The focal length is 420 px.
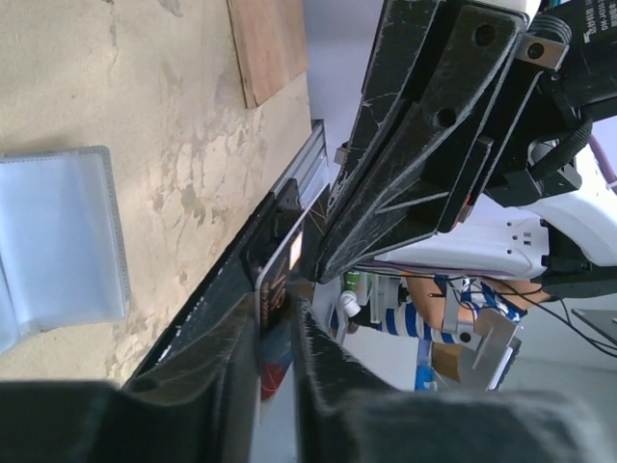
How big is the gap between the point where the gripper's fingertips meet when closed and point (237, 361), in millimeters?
61

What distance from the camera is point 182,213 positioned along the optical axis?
383mm

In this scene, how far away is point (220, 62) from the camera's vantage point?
0.432m

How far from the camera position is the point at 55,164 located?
0.223m

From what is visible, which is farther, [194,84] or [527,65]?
[194,84]

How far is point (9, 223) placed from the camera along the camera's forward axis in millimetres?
211

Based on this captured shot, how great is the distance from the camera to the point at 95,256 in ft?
0.791

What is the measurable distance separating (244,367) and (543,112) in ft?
0.871

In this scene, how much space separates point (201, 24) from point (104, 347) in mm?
302

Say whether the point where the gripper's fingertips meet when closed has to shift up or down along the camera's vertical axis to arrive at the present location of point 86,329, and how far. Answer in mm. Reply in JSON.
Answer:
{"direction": "down", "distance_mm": 42}

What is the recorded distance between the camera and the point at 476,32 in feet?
0.523

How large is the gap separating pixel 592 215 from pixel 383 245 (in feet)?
0.863

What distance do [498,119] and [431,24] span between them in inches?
2.15

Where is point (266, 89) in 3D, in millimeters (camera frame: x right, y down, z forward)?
(-53, -178, 520)

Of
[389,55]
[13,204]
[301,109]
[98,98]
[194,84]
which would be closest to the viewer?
[389,55]

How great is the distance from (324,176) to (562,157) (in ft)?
1.849

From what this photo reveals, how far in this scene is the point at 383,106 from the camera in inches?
6.81

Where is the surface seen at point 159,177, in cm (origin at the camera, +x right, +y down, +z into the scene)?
(-12.6, -4.5, 34.6)

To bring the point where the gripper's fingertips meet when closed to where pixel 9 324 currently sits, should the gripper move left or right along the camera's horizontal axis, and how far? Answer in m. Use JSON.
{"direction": "left", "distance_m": 0.146}

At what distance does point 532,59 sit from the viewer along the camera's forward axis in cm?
17.0

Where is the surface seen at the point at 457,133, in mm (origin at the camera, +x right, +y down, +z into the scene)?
(65, -43, 183)

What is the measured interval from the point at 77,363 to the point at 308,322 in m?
0.235

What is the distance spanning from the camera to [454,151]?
0.615ft

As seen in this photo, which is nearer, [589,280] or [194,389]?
[194,389]

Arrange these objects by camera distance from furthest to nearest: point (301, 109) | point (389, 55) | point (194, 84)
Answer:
point (301, 109), point (194, 84), point (389, 55)

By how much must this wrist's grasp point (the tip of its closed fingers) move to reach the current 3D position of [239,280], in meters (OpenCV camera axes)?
(-0.072, 0.033, 0.353)

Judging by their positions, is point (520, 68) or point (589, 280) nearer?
point (520, 68)
